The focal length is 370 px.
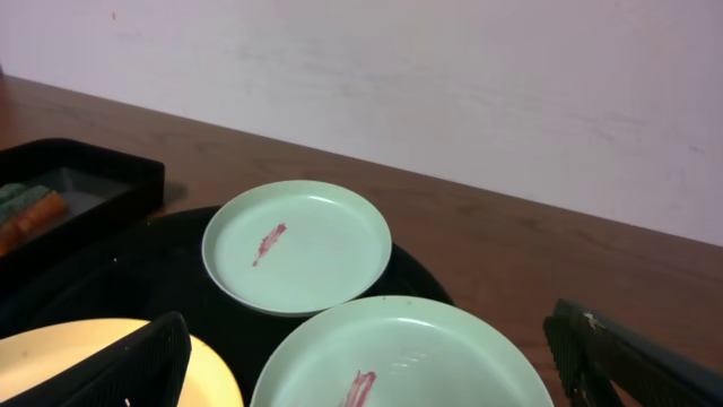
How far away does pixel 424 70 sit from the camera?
1.779 ft

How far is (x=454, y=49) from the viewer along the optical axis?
1.701 ft

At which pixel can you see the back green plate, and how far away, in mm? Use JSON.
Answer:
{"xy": [297, 244], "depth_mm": 382}

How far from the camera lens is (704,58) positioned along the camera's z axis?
44.3 cm

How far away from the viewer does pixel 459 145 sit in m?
0.573

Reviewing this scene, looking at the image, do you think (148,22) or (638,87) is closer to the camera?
(638,87)

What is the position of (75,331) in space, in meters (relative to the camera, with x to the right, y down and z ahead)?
(-0.193, 0.088, 0.247)

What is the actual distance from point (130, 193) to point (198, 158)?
18.1cm

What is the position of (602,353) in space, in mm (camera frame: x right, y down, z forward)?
(50, 31, 74)

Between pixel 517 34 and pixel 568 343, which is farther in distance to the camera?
pixel 517 34

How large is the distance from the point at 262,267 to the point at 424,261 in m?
0.175

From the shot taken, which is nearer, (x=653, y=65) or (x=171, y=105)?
(x=653, y=65)

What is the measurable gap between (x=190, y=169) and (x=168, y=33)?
28.9 cm

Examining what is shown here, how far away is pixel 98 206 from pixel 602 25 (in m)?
0.615

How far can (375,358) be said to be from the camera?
0.900 ft

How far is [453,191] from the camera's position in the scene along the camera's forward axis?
573 millimetres

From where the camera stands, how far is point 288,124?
650 millimetres

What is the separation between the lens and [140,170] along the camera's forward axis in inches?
17.95
